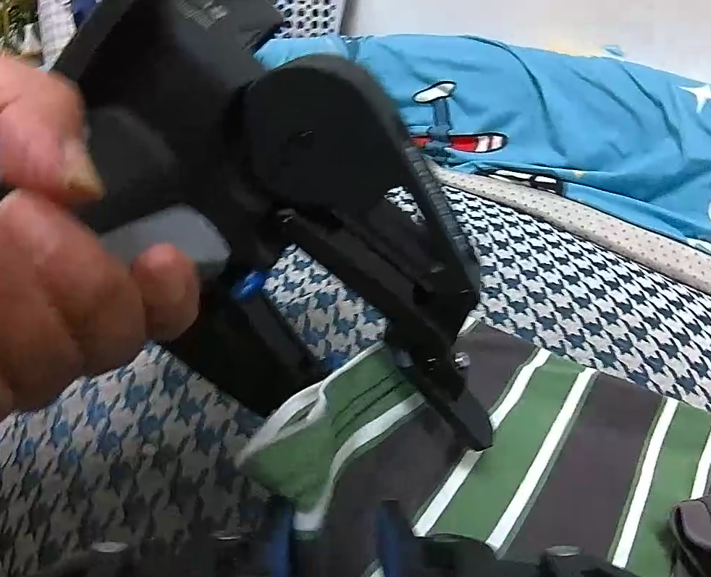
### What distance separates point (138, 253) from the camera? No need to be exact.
5 inches

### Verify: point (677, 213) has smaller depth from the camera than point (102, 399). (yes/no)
no

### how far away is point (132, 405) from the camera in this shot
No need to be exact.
10 inches

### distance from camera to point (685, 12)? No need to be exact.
17 inches

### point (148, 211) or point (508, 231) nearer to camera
point (148, 211)

